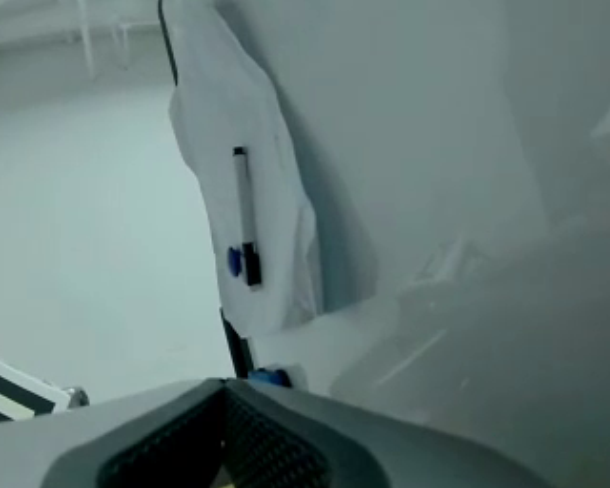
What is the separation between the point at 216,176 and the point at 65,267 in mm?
1341

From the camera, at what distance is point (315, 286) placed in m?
0.140

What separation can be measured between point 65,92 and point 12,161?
0.648 metres

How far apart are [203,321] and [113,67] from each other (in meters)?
1.937

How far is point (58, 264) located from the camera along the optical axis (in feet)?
3.484

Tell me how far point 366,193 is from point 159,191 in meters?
1.599

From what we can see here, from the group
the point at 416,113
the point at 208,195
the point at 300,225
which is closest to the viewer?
the point at 416,113

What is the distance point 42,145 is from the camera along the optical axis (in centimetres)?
118.9

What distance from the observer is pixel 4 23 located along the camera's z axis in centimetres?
96.9

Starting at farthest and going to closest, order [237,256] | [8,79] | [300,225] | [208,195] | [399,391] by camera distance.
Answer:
[8,79] → [208,195] → [237,256] → [300,225] → [399,391]

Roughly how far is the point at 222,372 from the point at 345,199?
1.361 meters

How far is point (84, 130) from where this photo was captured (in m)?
1.353

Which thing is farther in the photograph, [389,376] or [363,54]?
[389,376]

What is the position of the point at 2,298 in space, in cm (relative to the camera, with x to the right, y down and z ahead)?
(-138.0, 27.8, 86.5)

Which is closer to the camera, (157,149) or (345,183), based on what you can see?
(345,183)

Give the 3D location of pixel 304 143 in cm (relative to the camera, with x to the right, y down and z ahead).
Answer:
(0.1, -5.1, 14.7)

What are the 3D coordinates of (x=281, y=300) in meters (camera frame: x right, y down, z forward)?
(-0.014, 0.036, 0.185)

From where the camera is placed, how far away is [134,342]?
1.133 meters

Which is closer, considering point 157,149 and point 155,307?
point 155,307

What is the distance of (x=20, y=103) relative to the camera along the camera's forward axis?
3.848 feet

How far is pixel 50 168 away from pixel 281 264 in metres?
1.762

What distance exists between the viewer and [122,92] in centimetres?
156.9

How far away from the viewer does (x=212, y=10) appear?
166 millimetres
